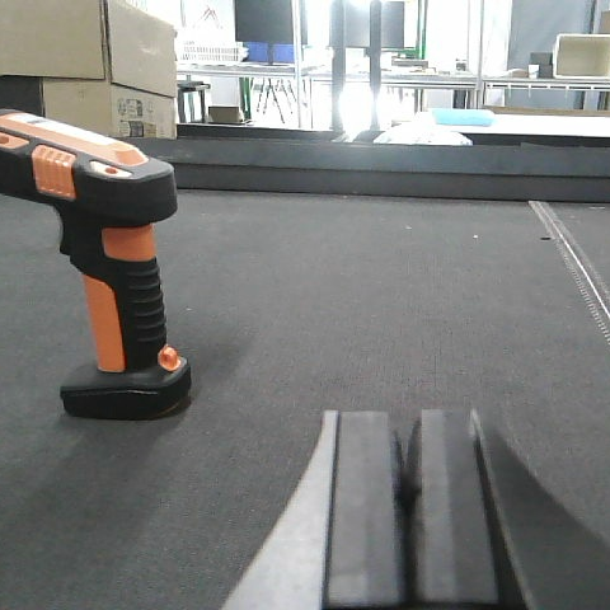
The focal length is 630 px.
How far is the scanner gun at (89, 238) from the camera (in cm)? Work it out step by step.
True size ≈ 18.0 cm
Endpoints: (81, 128), (103, 419)
Apparent size = √((103 − 81)² + (419 − 128)²) = 292 px
Distance = focal length × true size ÷ apparent size = 630 × 18.0 ÷ 292 = 38.8 cm
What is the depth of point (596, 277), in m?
0.666
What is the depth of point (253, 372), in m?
0.469
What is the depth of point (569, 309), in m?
0.587
